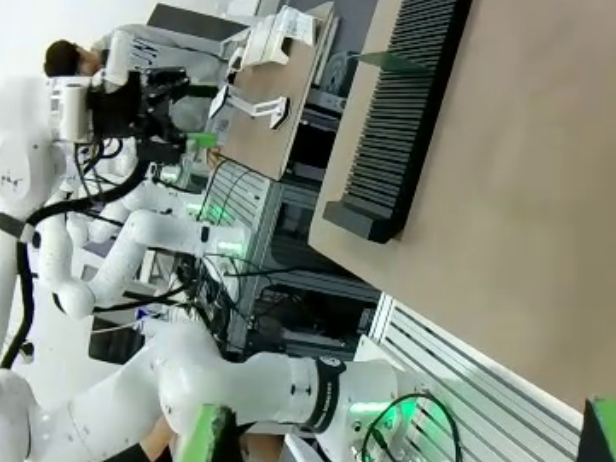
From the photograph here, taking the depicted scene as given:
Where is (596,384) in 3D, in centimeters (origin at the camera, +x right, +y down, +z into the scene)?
(24.4, 13.2, 47.2)

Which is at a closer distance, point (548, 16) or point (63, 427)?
point (548, 16)

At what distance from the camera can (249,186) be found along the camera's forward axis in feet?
7.253

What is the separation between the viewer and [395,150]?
0.856m

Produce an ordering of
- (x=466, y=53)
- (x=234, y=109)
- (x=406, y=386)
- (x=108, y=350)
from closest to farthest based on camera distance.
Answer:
(x=466, y=53) → (x=406, y=386) → (x=234, y=109) → (x=108, y=350)

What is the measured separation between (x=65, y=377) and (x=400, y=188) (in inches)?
195.18

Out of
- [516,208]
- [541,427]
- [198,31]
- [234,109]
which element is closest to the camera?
[516,208]

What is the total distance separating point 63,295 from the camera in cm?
189.2

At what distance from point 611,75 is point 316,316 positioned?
7.063 ft

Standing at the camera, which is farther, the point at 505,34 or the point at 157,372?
the point at 157,372

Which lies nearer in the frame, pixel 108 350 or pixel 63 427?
pixel 63 427

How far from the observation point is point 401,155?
83.1 centimetres

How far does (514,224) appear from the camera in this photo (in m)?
0.619

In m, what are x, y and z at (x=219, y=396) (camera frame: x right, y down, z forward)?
(-0.131, 0.236, 0.856)

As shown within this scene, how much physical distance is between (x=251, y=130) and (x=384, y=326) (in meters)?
1.384

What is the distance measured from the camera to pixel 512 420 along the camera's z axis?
0.751 m

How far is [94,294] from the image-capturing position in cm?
190.3

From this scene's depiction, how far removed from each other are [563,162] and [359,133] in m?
0.489

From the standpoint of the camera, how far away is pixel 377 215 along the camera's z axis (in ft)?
2.765

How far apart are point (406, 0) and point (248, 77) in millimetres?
1684

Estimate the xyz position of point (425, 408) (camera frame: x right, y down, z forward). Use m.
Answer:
(0.182, 0.281, 0.929)

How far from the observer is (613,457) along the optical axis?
0.328ft

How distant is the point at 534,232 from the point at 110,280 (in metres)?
1.597
